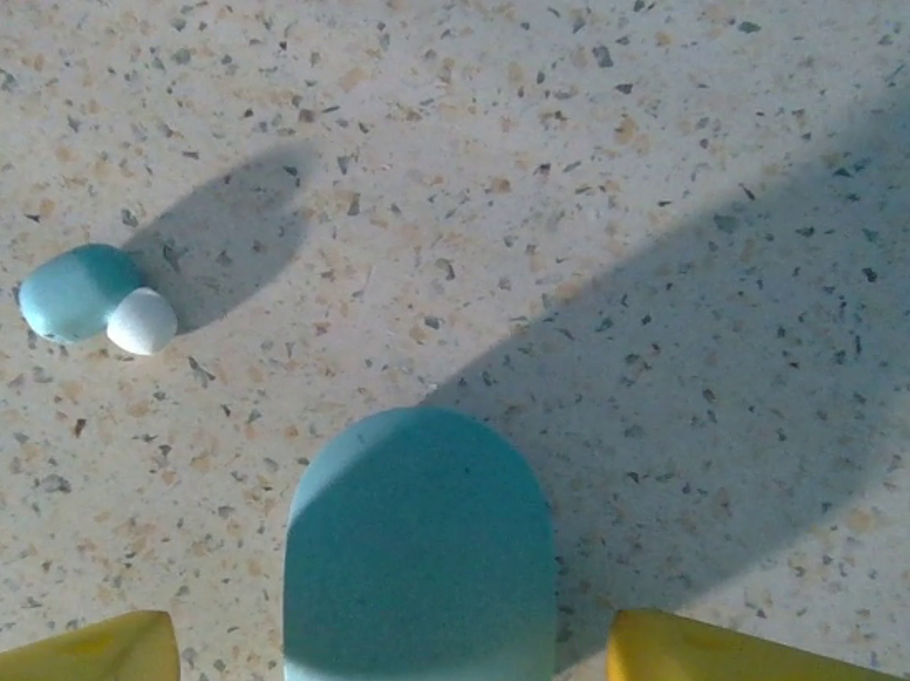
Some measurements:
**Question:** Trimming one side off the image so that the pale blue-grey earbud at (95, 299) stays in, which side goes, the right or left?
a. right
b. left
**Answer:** a.

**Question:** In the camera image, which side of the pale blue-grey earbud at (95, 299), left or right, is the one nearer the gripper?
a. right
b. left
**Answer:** a.

